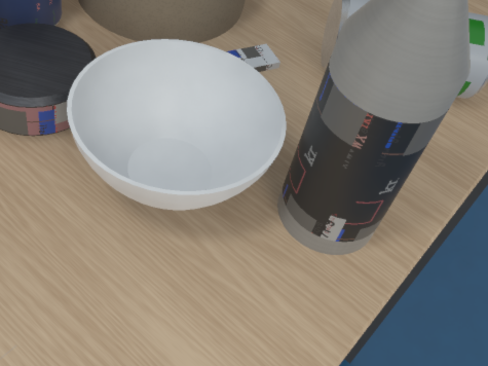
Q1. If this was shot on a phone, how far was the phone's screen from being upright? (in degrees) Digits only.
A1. 49

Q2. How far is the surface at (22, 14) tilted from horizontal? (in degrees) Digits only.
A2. 90

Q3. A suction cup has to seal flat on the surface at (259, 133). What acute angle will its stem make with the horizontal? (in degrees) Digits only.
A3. 29

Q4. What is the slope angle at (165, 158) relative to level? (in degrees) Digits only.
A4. 0

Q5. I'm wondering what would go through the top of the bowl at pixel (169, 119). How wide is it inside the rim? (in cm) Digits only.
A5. 12.5

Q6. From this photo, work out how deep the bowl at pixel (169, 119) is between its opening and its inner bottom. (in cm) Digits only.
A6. 5.6

